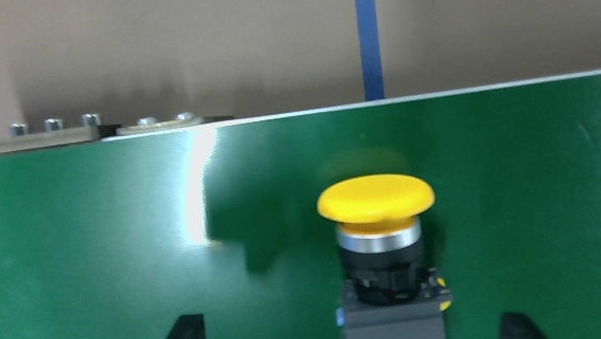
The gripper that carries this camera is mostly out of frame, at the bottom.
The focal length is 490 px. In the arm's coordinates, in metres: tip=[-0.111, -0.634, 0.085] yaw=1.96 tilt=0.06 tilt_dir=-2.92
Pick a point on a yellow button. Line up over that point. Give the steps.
Yellow button: at (371, 199)
Where the gripper would land: (355, 314)
Offset right in the picture ≈ 0.007 m
Offset up in the picture ≈ 0.038 m
Picture right, in the arm's axes = (cos(yaw), sin(yaw)) = (cos(1.96), sin(1.96)) = (-0.379, 0.925)
Picture up, in the arm's axes = (-sin(yaw), cos(yaw)) = (-0.925, -0.379)
Move = offset right × picture right + offset up × picture up = 0.007 × (-0.379, 0.925) + 0.038 × (-0.925, -0.379) = (-0.038, -0.008) m
Target = tip + move = (-0.111, -0.634) + (-0.038, -0.008) = (-0.149, -0.642) m
Length of the move = √((-0.038)² + (-0.008)²) = 0.039 m
Lined up before moving (within 0.02 m)? 0.039 ≥ 0.02, so no
